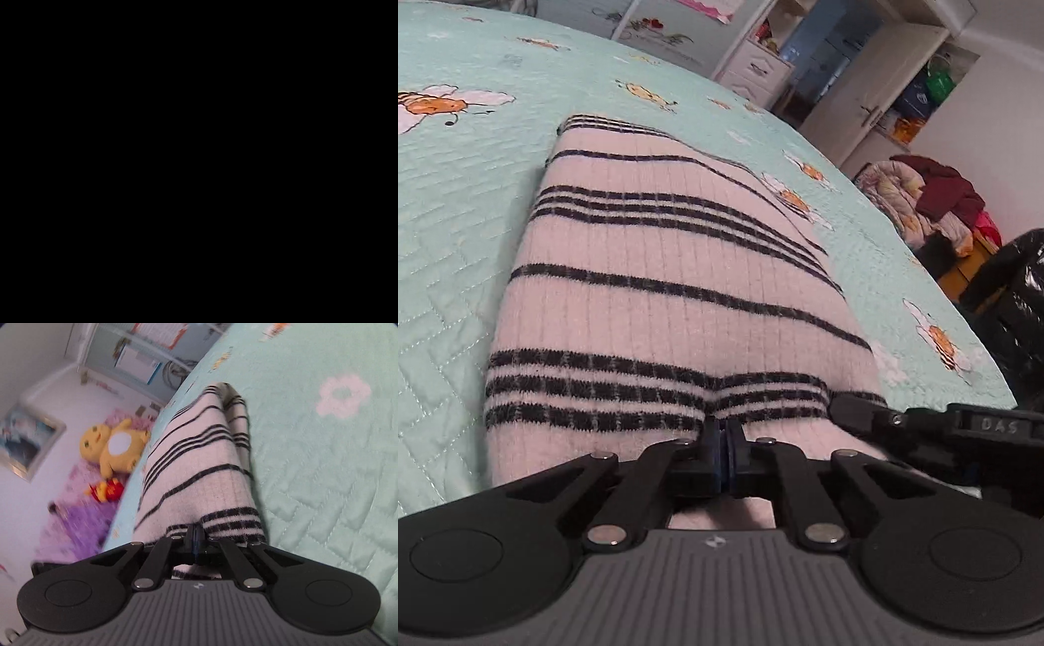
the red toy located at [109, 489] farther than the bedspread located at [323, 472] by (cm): 116
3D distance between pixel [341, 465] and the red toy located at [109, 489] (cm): 141
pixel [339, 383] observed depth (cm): 12
